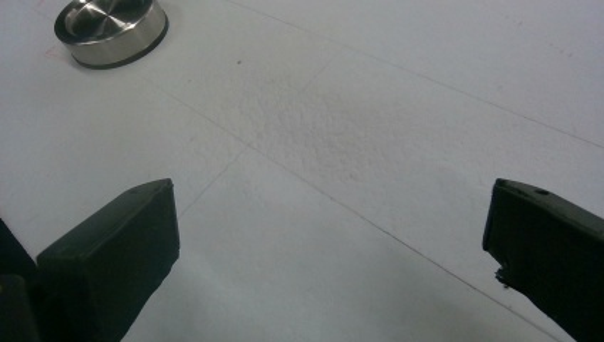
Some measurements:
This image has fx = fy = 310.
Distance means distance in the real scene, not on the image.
straight-line distance the spot at pixel (328, 177) to the spot at pixel (403, 295): 0.062 m
distance from camera to the spot at pixel (154, 307): 0.131 m
depth at the spot at pixel (44, 185): 0.170 m
less depth (the spot at pixel (403, 295) vs the spot at pixel (309, 201)): The spot at pixel (403, 295)
the spot at pixel (51, 30) distance from viewpoint: 0.245 m
distance camera to the spot at pixel (328, 177): 0.153 m
